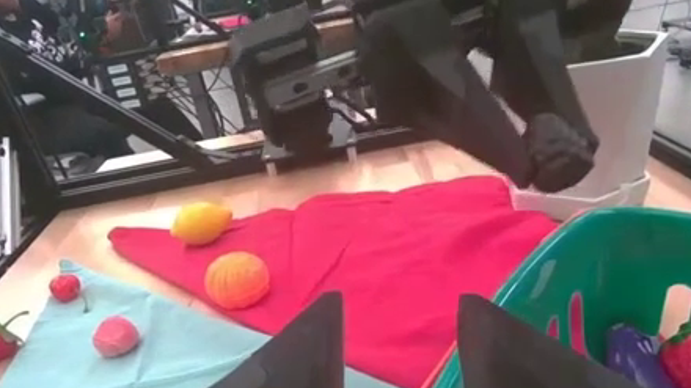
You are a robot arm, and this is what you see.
Q: Were both items moved onto the same ray from the camera without changing their distances, which would be the occluded one, the lemon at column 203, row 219 or the purple eggplant?
A: The lemon
Q: Reading the objects left to right like words in a sentence, does the lemon come after or before the purple eggplant?
A: Before
Q: With pixel rows counted downward from the top edge, which has the larger row number, the purple eggplant or the lemon?
A: The purple eggplant
Q: Does the lemon lie within pixel columns width / 2 to width?
A: No
Q: Is it true that the purple eggplant is anywhere but the right half of the image?
A: No
Q: Which is safer from a crop that removes the top part of the photo, the lemon or the purple eggplant?
A: The purple eggplant
